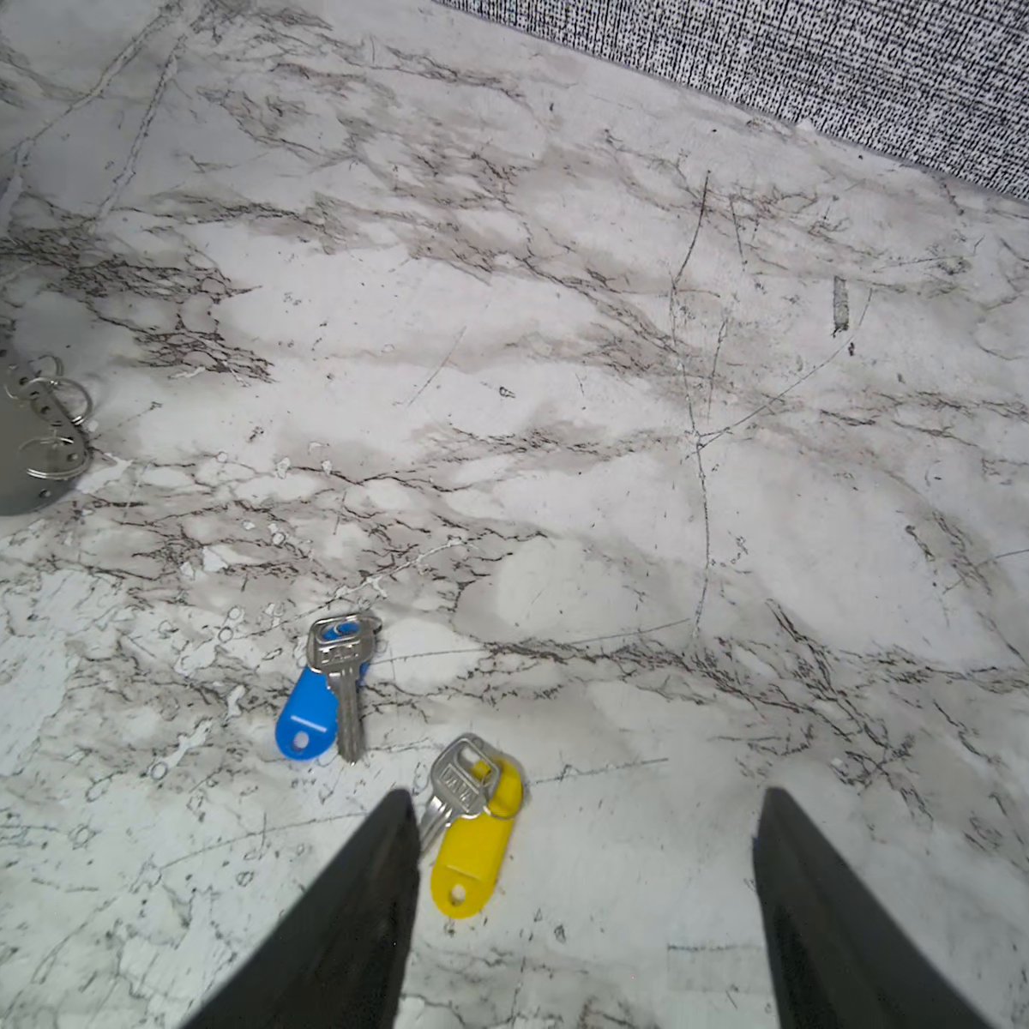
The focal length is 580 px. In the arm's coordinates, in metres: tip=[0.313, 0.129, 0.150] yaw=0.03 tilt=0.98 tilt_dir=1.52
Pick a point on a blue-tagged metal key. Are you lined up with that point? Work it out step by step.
Blue-tagged metal key: pixel (325, 699)
Going straight down, the gripper lands at: (546, 830)
Gap right in the image ≈ -0.085 m
Gap up in the image ≈ 0.043 m
Image right, in the arm's axes = (cos(yaw), sin(yaw)) = (cos(0.03), sin(0.03)) = (1.000, 0.030)
Image up, in the arm's axes = (-sin(yaw), cos(yaw)) = (-0.030, 1.000)
Move = gap right × image right + gap up × image up = -0.085 × (1.000, 0.030) + 0.043 × (-0.030, 1.000) = (-0.086, 0.040) m
Goal = tip + move = (0.313, 0.129) + (-0.086, 0.040) = (0.227, 0.169) m
Distance to move = √((-0.086)² + 0.040²) = 0.095 m
Lined up (within 0.02 m)? 0.095 ≥ 0.02, so no
